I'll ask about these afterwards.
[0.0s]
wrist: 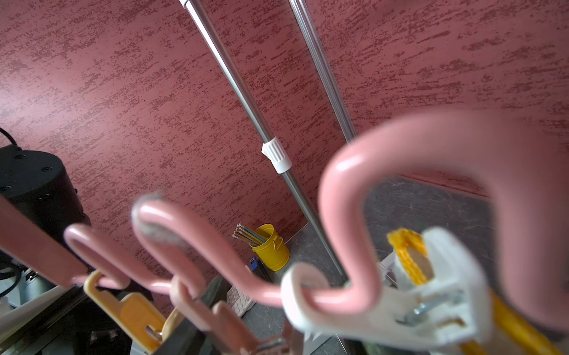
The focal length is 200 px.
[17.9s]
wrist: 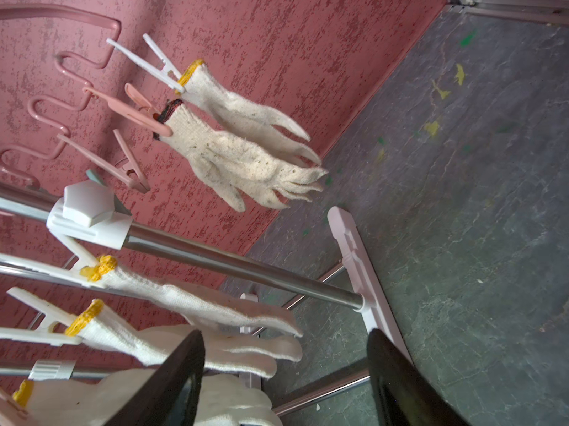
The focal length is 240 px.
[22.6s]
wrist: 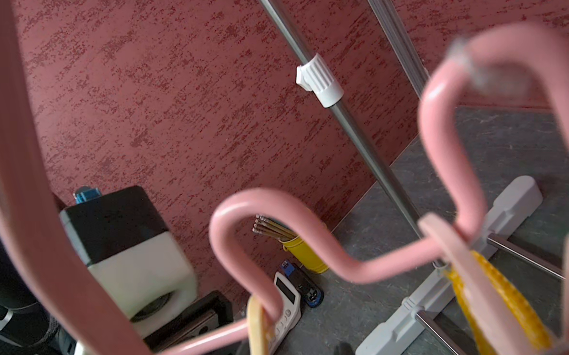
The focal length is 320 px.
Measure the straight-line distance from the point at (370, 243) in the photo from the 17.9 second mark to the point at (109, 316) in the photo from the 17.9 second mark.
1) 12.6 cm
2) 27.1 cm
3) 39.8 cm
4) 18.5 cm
3) 39.8 cm
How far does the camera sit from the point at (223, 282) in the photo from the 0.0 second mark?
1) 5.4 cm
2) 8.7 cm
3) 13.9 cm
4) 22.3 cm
2) 8.7 cm
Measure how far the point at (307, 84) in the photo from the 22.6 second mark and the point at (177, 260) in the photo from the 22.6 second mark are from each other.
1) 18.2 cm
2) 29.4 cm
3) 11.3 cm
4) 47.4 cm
2) 29.4 cm
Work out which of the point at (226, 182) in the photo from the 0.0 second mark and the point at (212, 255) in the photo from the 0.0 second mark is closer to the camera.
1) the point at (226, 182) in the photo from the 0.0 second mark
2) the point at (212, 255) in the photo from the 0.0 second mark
2) the point at (212, 255) in the photo from the 0.0 second mark
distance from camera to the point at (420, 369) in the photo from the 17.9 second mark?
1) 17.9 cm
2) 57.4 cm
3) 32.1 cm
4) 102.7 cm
3) 32.1 cm
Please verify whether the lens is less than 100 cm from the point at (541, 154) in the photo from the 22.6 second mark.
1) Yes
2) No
1) Yes
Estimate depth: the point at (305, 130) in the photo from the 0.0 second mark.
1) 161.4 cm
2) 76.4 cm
2) 76.4 cm
